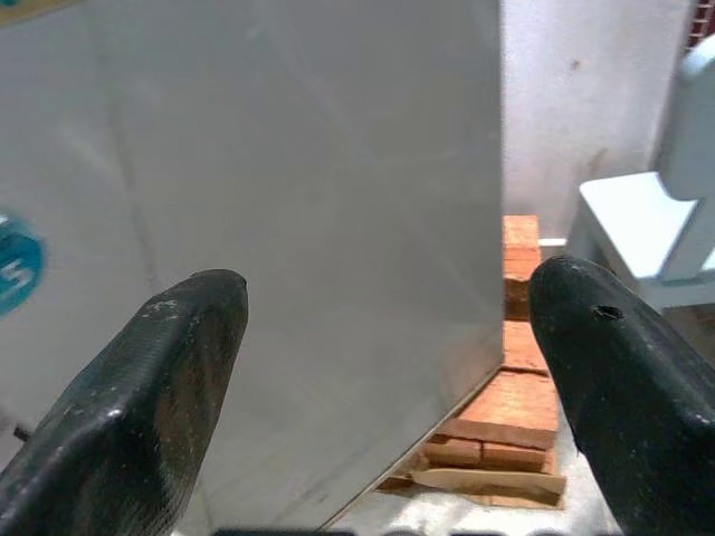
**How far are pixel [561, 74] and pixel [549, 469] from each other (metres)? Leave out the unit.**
0.673

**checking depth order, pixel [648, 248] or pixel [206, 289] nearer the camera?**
pixel [206, 289]

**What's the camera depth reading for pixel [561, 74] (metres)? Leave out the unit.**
0.809

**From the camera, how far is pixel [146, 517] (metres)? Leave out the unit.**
0.064

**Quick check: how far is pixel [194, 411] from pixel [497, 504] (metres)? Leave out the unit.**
0.833

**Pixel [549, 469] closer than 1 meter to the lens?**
yes

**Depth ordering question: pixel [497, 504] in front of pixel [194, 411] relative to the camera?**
no

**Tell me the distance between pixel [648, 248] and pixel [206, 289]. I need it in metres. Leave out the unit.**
0.761

